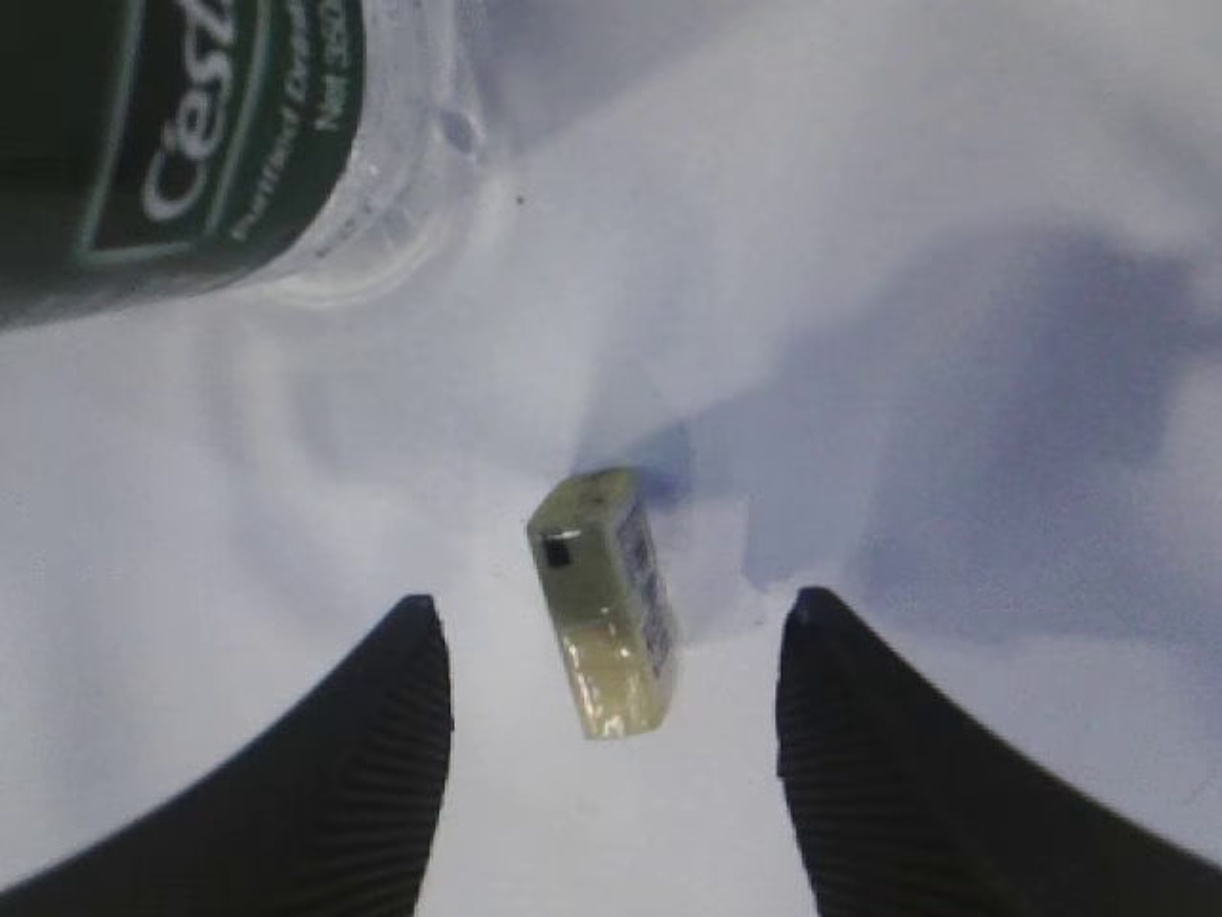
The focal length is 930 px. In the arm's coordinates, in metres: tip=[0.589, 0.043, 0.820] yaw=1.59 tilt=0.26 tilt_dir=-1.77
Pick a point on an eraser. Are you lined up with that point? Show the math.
Eraser: pixel (606, 604)
Going straight down, the gripper lands at: (615, 597)
Offset right in the image ≈ -0.001 m
Offset up in the image ≈ -0.001 m
Image right, in the arm's axes = (cos(yaw), sin(yaw)) = (cos(1.59), sin(1.59)) = (-0.019, 1.000)
Image up, in the arm's axes = (-sin(yaw), cos(yaw)) = (-1.000, -0.019)
Move = offset right * image right + offset up * image up = -0.001 * (-0.019, 1.000) + (-0.001) * (-1.000, -0.019) = (0.001, -0.001) m
Target = tip + move = (0.589, 0.043) + (0.001, -0.001) = (0.590, 0.042) m
Distance to move = sqrt(0.001^2 + (-0.001)^2) = 0.001 m
Lined up (within 0.02 m)? 0.001 < 0.02, so yes
